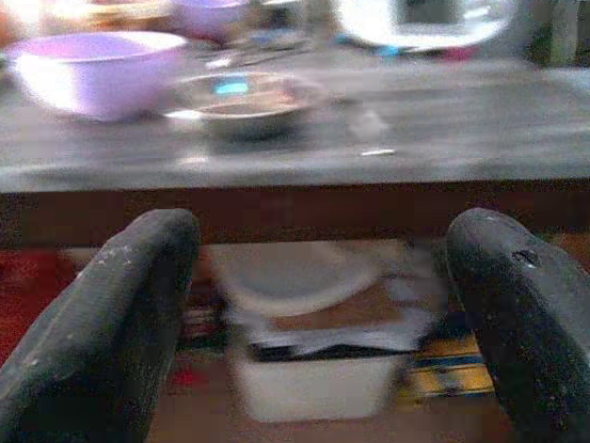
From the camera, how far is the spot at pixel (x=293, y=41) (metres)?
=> ~0.727 meters
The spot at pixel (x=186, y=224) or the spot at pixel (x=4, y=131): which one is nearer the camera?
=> The spot at pixel (x=186, y=224)
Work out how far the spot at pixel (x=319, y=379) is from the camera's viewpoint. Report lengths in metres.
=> ~0.868 meters
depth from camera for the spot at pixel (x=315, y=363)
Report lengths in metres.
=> ~0.836 meters
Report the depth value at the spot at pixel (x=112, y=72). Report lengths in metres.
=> ~0.344 meters
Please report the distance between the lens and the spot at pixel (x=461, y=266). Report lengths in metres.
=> ~0.094 meters
